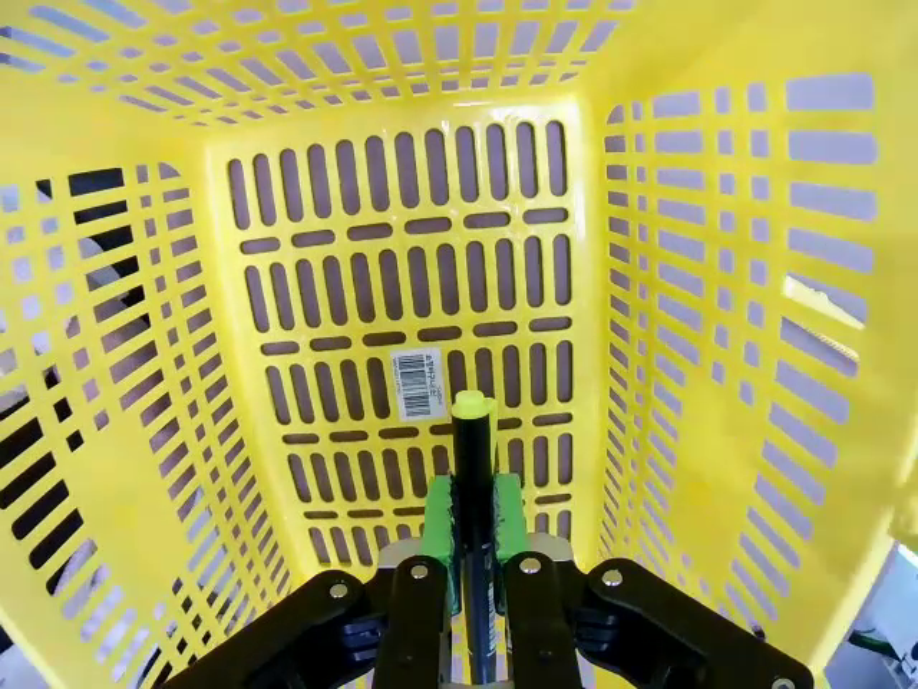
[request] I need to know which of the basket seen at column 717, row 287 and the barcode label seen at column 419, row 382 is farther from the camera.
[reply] The barcode label is further.
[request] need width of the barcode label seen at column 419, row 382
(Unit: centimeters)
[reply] Roughly 2.4 centimeters.
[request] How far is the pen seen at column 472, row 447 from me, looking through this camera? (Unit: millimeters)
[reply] That's 141 millimeters.
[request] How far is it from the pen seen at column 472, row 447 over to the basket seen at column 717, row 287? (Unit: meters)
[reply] Around 0.090 meters.
